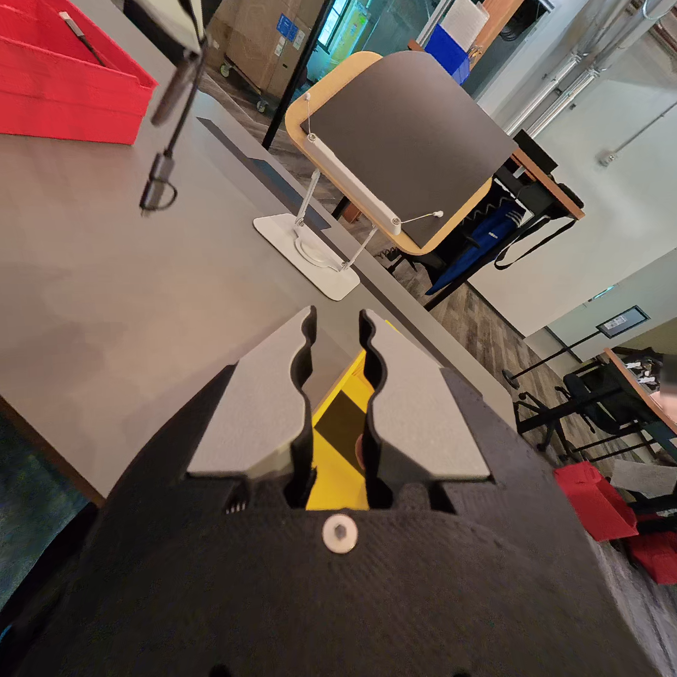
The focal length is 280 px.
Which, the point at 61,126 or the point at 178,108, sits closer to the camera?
the point at 61,126

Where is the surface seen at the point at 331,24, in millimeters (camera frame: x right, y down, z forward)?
(-104, -4544, 4106)

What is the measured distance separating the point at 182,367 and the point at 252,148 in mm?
726

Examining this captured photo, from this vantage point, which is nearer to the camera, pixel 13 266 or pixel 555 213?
pixel 13 266

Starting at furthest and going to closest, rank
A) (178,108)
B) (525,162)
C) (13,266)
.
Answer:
(525,162), (178,108), (13,266)

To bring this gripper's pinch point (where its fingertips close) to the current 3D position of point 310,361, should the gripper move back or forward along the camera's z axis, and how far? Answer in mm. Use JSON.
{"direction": "back", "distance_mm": 47}

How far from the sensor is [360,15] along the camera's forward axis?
416.0cm

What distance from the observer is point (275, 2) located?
2.792 m

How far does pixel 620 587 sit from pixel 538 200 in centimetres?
256.5

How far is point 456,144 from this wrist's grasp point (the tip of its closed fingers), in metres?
0.546

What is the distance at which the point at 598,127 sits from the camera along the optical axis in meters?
3.293

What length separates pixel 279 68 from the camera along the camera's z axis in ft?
10.365

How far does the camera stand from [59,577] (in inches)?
9.87

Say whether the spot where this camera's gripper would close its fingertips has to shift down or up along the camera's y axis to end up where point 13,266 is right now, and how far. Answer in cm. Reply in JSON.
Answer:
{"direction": "up", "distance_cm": 5.0}

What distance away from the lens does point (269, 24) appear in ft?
9.465

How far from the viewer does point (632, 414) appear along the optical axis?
2.353 meters

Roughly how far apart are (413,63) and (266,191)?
0.379 meters

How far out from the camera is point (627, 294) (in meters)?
4.068

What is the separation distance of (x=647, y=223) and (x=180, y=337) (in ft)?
17.234

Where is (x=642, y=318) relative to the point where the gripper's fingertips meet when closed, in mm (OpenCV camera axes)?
(2601, -159, 2274)

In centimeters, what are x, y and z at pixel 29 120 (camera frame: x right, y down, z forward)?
(-36.6, -25.8, 33.6)

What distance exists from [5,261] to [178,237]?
180mm

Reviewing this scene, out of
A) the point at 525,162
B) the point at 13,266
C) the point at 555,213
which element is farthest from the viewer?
the point at 555,213

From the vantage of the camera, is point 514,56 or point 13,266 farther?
point 514,56

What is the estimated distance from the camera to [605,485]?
7.147 ft

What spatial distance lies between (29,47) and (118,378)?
35.2 centimetres

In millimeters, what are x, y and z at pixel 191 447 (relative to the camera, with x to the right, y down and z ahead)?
(-35, 26, 68)
